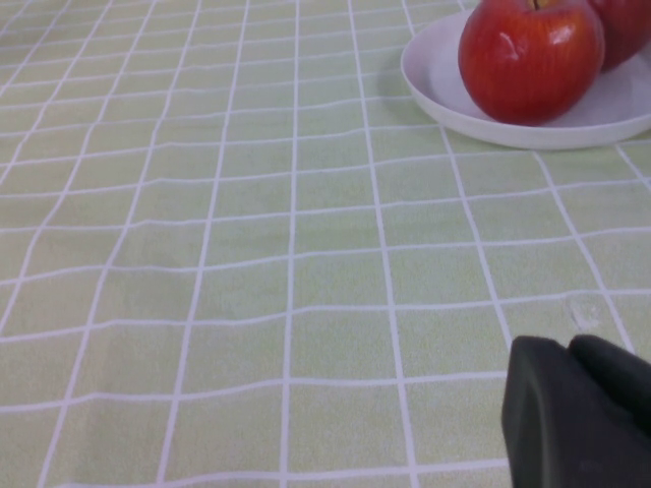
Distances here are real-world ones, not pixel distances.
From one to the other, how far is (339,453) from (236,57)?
0.358m

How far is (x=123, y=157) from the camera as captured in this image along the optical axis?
15.64 inches

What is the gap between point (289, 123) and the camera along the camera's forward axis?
0.409 meters

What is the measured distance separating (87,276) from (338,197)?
0.456 feet

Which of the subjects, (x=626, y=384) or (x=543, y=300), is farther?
(x=543, y=300)

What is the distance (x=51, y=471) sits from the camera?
0.777 feet

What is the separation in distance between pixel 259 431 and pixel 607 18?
0.320 m

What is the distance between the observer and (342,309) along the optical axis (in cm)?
28.3

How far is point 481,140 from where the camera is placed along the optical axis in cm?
37.0

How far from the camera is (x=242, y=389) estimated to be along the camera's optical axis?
255 mm

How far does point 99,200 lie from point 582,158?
0.916 feet

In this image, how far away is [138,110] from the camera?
442 millimetres

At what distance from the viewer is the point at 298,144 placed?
38.9cm

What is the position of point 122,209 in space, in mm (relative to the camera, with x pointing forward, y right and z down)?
(355, -115, -24)

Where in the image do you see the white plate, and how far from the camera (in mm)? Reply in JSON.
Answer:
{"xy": [437, 85], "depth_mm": 421}

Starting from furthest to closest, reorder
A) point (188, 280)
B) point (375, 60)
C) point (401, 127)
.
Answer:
point (375, 60) > point (401, 127) > point (188, 280)

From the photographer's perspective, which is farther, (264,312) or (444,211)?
(444,211)

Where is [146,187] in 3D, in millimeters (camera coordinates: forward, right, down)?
(370, -105, -39)
